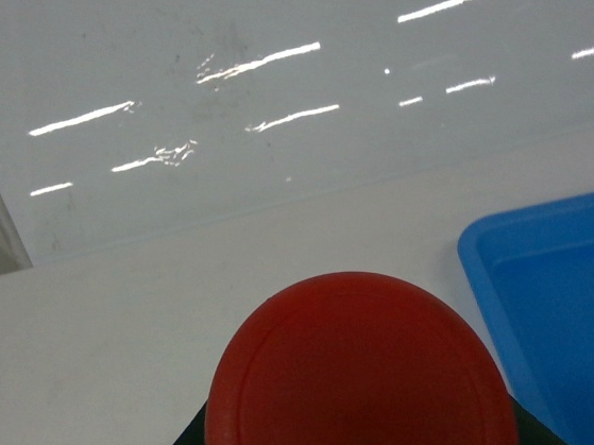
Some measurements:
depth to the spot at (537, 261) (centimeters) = 32.5
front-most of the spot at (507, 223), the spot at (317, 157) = spot at (507, 223)
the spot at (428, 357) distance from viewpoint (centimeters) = 6.6
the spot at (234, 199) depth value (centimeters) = 52.1
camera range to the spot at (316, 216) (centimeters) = 47.1
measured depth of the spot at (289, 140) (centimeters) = 49.2
